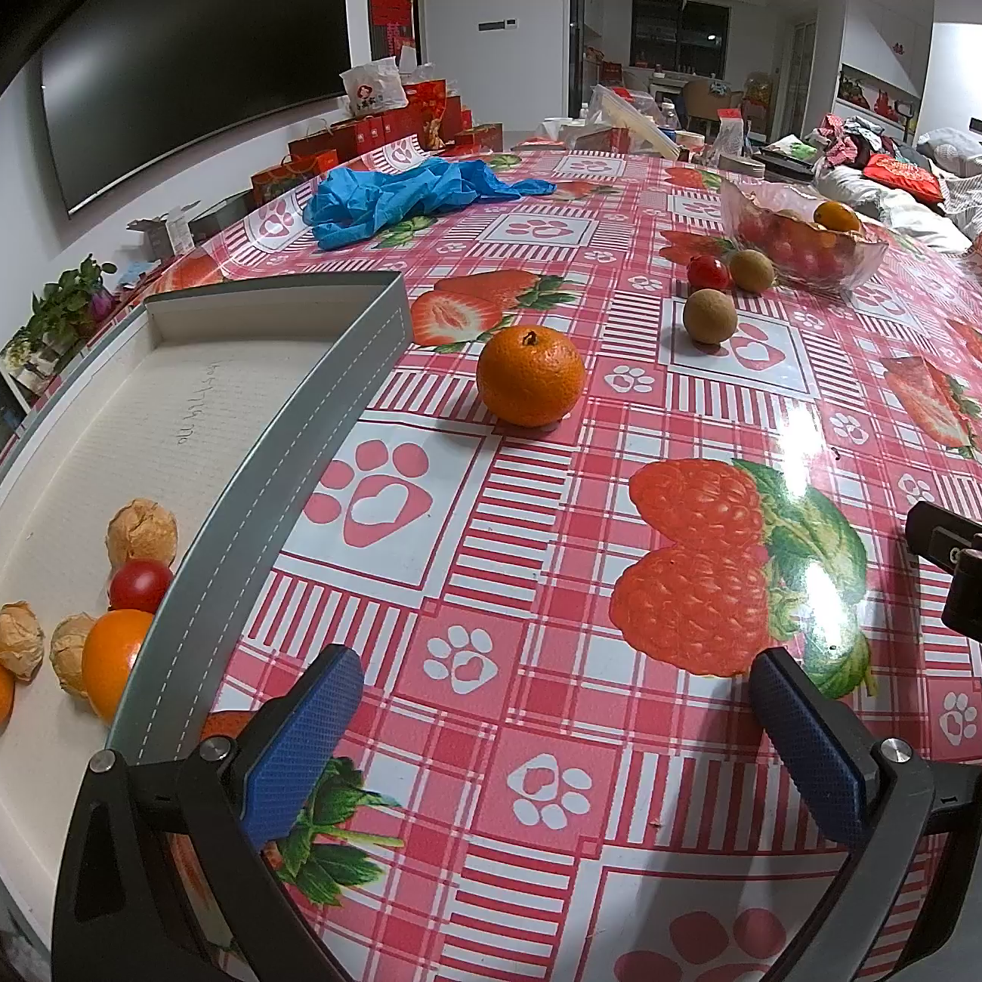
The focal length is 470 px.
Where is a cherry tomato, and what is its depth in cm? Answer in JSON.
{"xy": [708, 270], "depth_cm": 21.7}
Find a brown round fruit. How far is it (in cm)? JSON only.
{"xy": [711, 319], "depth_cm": 18.5}
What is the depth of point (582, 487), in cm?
14.8
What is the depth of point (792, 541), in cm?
13.6
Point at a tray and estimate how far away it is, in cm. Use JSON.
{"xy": [217, 407], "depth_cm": 16.9}
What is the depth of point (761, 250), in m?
0.244
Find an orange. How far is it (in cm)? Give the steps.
Position in the image: (527, 373)
Opposite edges: (477, 376), (584, 376)
Size in the image = 584 - 477 = 107 px
Real size ≈ 3.6 cm
Distance from the camera = focal length × real size / size in the image = 470 × 3.6 / 107 = 15.8 cm
